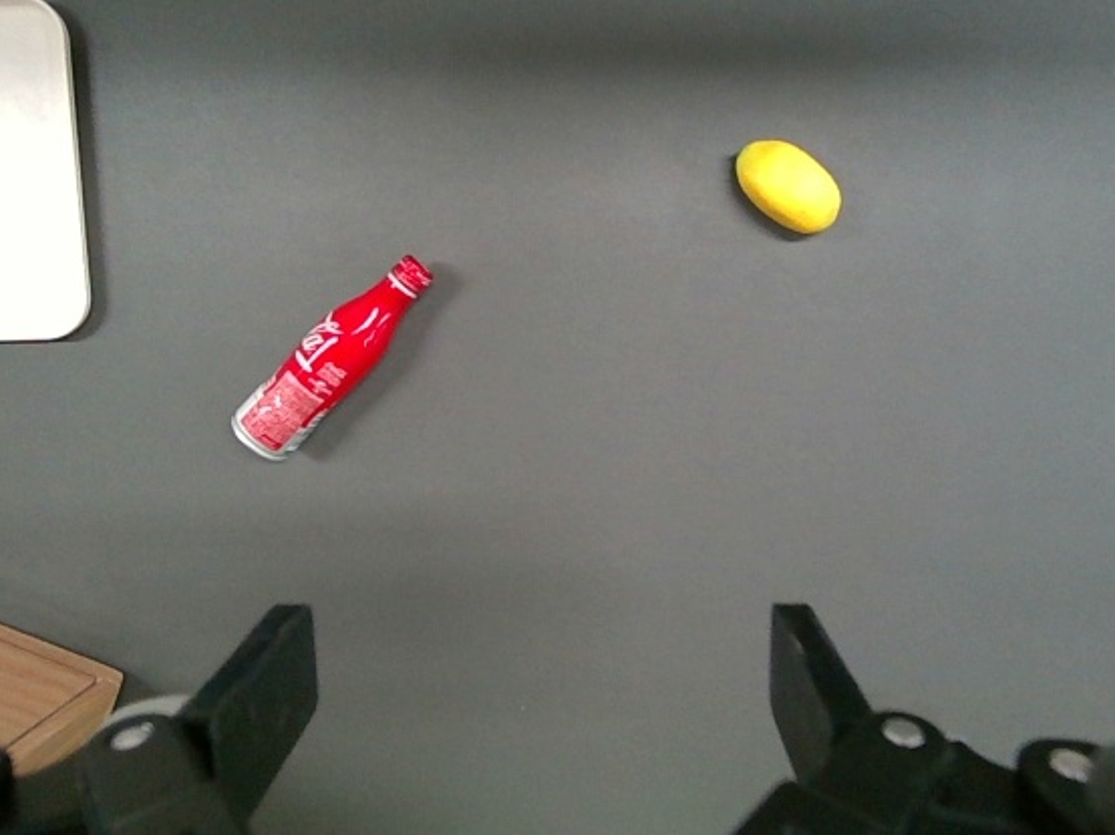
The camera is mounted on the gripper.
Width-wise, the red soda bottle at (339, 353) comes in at 0.048m.
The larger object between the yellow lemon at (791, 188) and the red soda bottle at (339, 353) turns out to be the red soda bottle.
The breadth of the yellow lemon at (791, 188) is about 0.047m.
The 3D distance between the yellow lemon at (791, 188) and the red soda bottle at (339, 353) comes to 0.325m.
